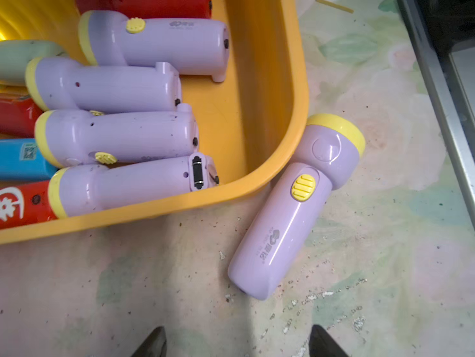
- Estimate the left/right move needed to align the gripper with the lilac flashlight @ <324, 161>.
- Right by 55 mm.
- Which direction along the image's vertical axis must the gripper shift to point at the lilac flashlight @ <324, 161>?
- Up.
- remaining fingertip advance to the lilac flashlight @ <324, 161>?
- 71 mm.
